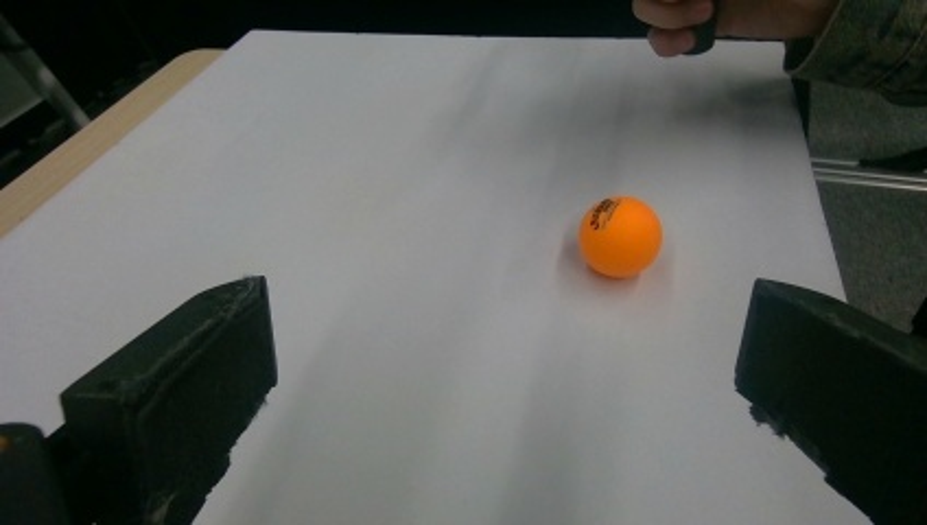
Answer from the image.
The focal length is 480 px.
What's the range from the camera to the orange ball at <619, 228> (centimetres)? Roughly is fine.
=> 22 centimetres
To grasp the orange ball at <619, 228>, what opening width is needed (centimetres)? Roughly is fine.
=> 4 centimetres
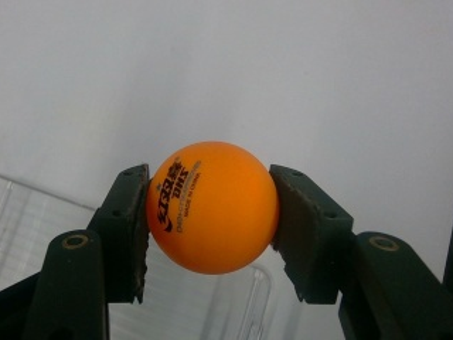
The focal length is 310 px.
What's the range from the camera to the orange ball at <213, 199> (centimetres)? Roughly is fine.
=> 7 centimetres
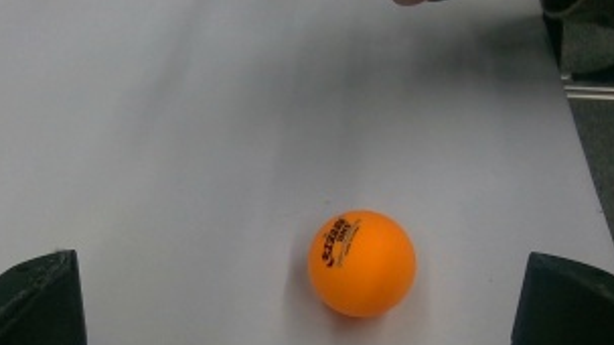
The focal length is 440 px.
What's the range from the camera to the orange ball at <361, 262> (centimetres)? Roughly is fine.
=> 15 centimetres
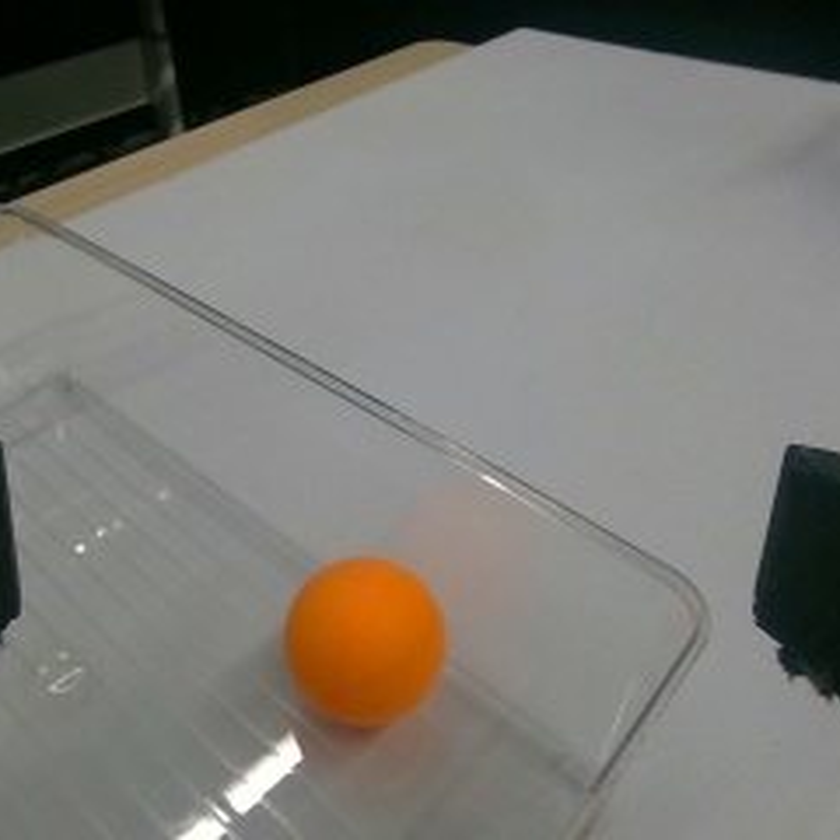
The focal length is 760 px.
What's the range from the camera to the orange ball at <365, 631> (centimetres)? Roughly is fine.
=> 18 centimetres
